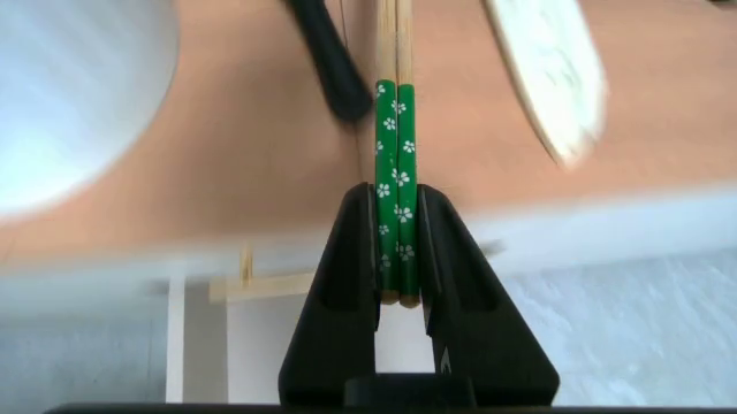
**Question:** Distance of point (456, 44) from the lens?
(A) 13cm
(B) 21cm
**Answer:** (B)

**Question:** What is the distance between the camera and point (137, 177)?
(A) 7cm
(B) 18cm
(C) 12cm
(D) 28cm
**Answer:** (B)

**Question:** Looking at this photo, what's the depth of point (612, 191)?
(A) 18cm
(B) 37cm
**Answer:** (A)

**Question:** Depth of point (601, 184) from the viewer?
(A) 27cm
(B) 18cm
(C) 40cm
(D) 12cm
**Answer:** (B)

